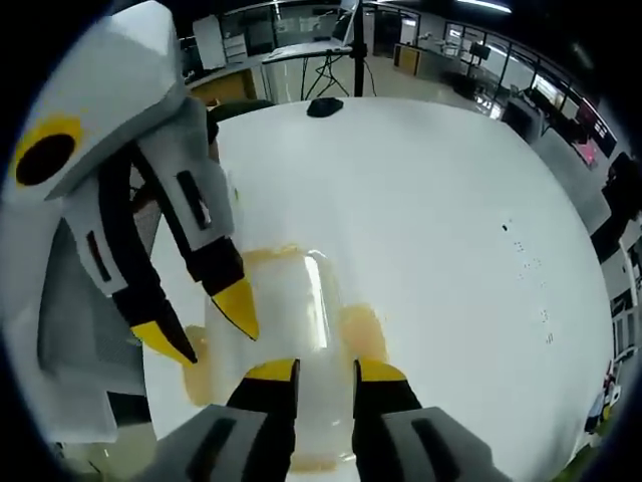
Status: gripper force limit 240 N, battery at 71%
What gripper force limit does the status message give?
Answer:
240 N
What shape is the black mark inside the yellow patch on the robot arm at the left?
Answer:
An oval
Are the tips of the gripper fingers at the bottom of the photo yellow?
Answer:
Yes, those fingertips are yellow.
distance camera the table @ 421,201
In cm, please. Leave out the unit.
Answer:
28.4
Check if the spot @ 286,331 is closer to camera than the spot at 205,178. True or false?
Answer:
False
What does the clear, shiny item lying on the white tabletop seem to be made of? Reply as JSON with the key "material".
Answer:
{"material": "plastic"}
